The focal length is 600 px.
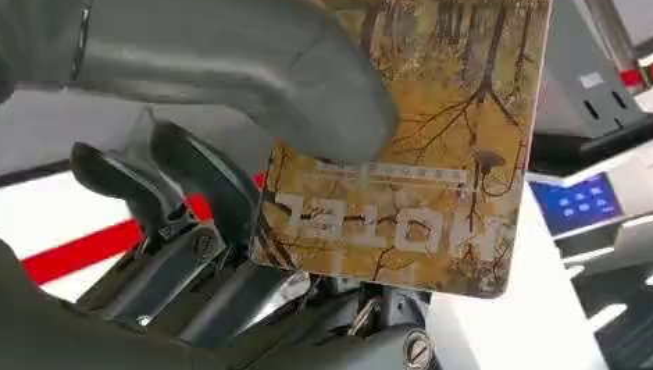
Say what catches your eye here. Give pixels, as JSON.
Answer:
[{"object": "card", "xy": [416, 89]}]

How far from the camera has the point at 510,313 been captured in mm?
3563

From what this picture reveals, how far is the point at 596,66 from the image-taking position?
1292 mm

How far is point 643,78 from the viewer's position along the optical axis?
170.2 cm

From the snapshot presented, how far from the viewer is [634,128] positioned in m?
1.249
